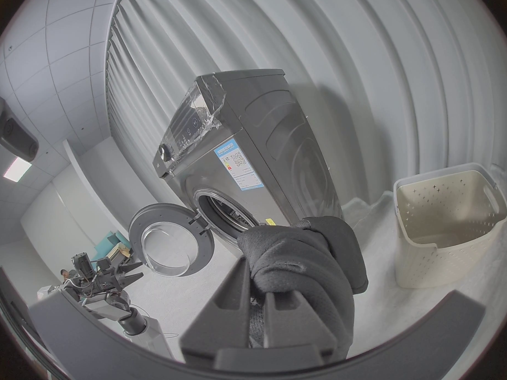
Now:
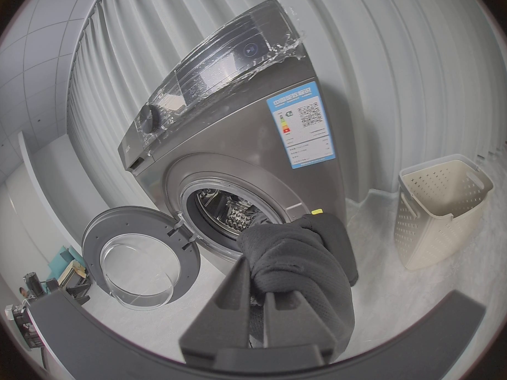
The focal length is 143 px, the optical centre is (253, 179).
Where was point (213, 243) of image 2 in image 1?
[223, 232]
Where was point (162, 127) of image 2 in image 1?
[172, 159]
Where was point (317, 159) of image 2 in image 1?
[253, 186]
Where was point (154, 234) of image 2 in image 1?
[179, 223]
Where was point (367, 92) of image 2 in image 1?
[373, 89]
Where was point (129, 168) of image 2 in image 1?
[161, 177]
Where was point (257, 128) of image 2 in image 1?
[216, 165]
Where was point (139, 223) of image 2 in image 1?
[169, 215]
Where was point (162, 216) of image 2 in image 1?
[185, 210]
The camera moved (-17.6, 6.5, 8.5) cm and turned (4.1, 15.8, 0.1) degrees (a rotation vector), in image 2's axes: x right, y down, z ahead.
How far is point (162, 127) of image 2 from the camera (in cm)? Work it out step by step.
Match in image 1: (172, 159)
Lens distortion: too large to triangulate
Depth by eye ≈ 24.0 cm
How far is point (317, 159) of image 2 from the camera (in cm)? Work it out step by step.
Match in image 1: (253, 186)
Lens distortion: small
Without the rotation = (253, 186) rotated by (-4.1, -15.8, -0.1) degrees = (212, 197)
Disparity in x = 212 − 317 = -105 px
Pixels from centre = 212 − 253 = -41 px
Depth = (focal length × move right − pixels from centre × move ahead) ÷ disparity = (143 × (-17.6) − (-41) × 8.5) ÷ (-105) = (-2516.8 − (-348.5)) ÷ (-105) = -2168.3 ÷ (-105) = 20.7 cm
